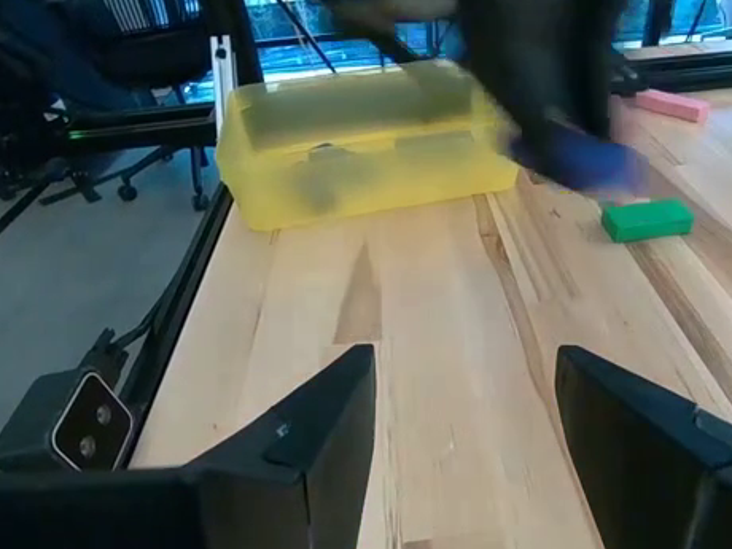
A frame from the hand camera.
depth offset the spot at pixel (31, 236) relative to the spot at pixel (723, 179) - 72.3 inches
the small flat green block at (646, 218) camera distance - 14.1 inches
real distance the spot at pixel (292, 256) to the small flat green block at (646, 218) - 10.6 inches
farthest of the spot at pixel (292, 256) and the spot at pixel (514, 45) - the spot at pixel (292, 256)
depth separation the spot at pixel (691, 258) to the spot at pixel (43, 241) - 73.7 inches
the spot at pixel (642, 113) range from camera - 20.9 inches
